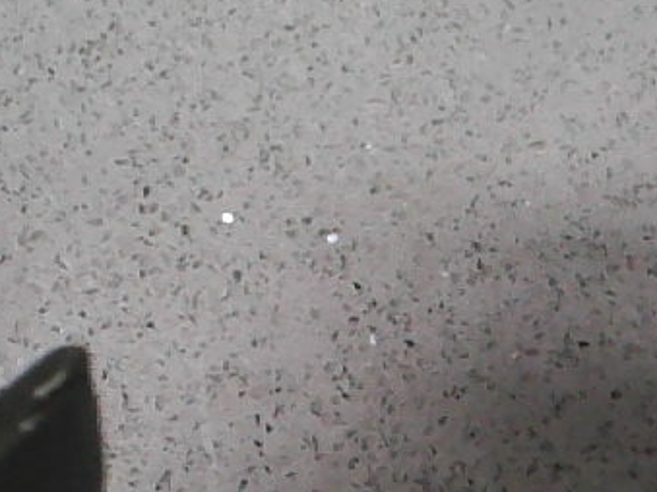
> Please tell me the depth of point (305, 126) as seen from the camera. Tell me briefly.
0.259 m or so.
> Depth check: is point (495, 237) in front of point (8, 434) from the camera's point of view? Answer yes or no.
No.
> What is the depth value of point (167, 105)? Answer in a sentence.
That's 0.260 m.
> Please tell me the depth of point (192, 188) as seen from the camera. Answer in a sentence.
It's roughly 0.255 m from the lens.
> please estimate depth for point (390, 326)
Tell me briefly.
Somewhere near 0.248 m.
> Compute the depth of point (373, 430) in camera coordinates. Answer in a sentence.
It's 0.243 m away.
